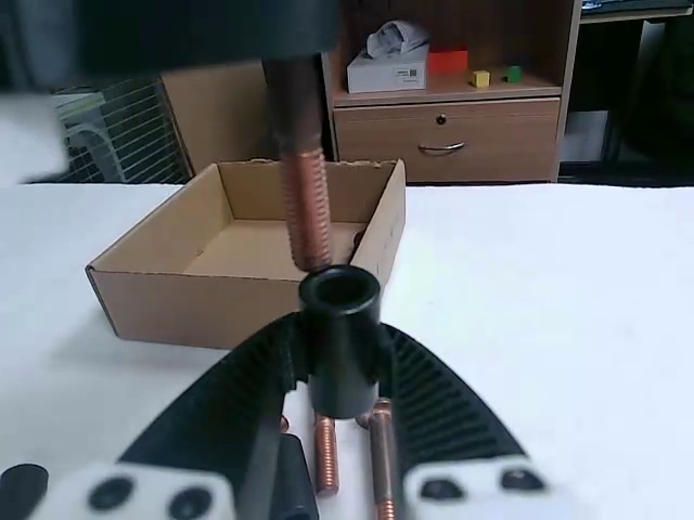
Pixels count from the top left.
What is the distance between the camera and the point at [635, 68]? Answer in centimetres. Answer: That's 157.8 cm.
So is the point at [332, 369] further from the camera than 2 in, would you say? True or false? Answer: True
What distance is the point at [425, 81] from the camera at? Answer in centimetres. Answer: 113.5 cm or so.
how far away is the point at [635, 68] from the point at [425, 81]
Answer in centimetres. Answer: 88.6 cm
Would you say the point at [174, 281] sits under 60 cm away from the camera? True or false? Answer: True
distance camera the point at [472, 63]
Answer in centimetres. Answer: That's 127.0 cm.
